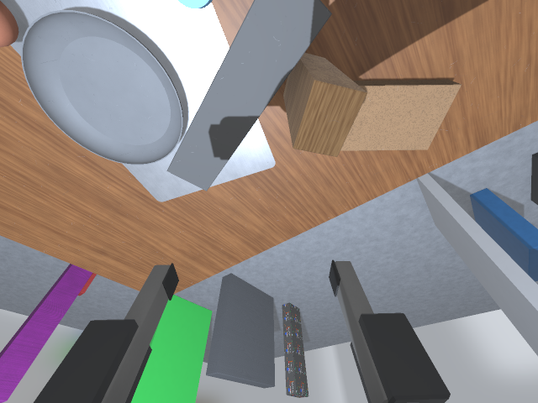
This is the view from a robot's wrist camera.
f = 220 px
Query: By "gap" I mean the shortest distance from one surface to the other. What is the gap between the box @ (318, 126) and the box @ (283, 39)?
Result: 0.9 centimetres
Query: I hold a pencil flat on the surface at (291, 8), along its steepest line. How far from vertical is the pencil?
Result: 90 degrees
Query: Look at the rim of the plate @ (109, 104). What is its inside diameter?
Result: 19.8 centimetres
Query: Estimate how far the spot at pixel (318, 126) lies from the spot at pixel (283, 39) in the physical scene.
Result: 7.8 centimetres
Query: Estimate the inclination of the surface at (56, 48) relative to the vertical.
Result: 62 degrees
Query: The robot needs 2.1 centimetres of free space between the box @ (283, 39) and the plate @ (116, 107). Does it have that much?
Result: No
